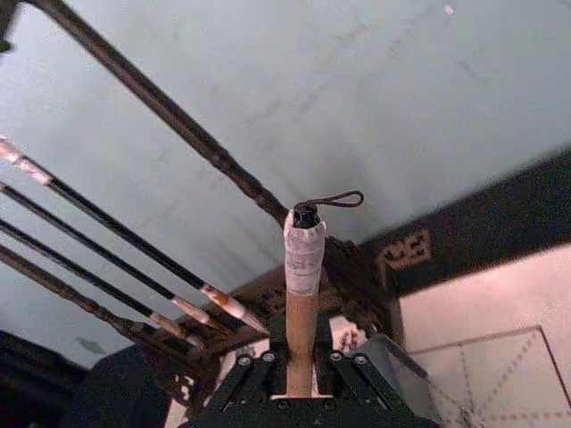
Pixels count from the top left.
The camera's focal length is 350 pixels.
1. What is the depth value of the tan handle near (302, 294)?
Somewhere near 14.0 cm.
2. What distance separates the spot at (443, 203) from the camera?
The spot at (443, 203) sits about 34.7 cm away.
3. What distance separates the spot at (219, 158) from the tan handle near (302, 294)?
Approximately 11.0 cm.
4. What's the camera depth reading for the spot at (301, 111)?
The camera is 31.0 cm from the spot at (301, 111).
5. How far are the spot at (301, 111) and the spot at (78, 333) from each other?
roughly 72.9 cm
